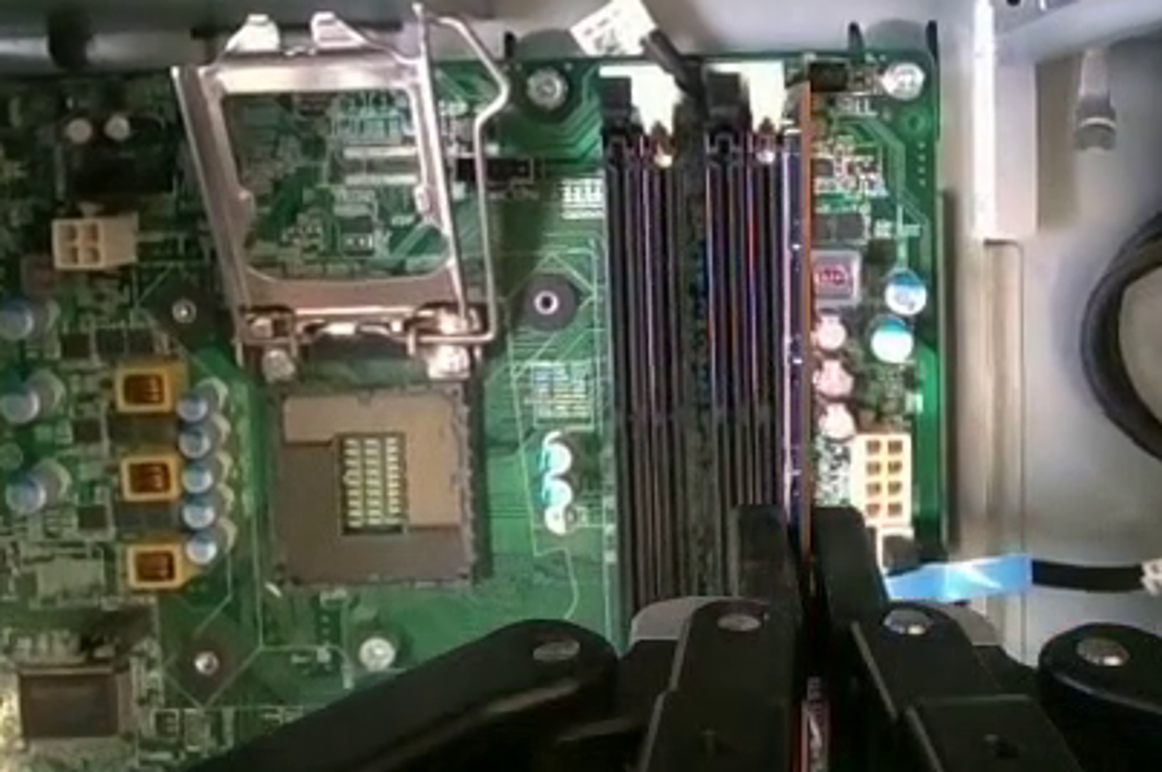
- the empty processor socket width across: 0.040 m
